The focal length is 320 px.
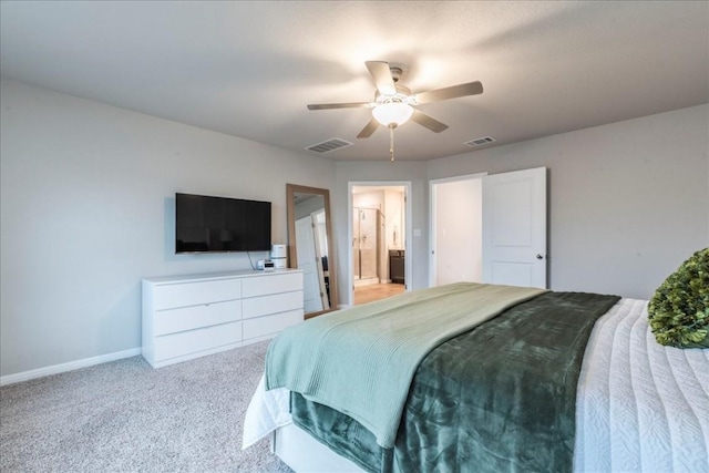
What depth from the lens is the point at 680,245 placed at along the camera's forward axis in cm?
312

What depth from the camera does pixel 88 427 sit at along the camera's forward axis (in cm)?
196

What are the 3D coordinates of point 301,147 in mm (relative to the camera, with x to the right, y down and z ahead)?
(-710, -1195, 4336)

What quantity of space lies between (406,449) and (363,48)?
7.10 feet

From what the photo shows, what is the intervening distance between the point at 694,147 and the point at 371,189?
18.8ft

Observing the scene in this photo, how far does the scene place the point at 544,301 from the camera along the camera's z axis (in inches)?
81.0

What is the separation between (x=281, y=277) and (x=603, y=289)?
11.9 ft

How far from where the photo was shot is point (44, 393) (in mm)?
2383

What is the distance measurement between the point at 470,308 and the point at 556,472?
100 centimetres

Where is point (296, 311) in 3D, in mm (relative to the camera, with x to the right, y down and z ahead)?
(-705, 913, 3895)

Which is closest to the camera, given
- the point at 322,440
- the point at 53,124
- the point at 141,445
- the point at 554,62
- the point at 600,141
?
the point at 322,440

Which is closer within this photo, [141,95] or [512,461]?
[512,461]

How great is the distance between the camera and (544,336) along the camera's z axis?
134cm

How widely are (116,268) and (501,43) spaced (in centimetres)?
368

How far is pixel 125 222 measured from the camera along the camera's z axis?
3119 millimetres

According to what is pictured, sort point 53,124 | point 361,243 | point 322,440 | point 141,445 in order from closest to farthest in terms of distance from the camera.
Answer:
1. point 322,440
2. point 141,445
3. point 53,124
4. point 361,243

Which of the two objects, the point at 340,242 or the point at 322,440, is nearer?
the point at 322,440

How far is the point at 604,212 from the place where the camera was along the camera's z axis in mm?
3551

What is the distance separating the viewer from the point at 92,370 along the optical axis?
110 inches

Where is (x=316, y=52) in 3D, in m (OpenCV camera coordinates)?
(-0.25, -1.21, 2.11)

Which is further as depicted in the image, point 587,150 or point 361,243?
point 361,243

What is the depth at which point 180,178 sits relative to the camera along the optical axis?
137 inches

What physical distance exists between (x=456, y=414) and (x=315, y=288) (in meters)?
3.77
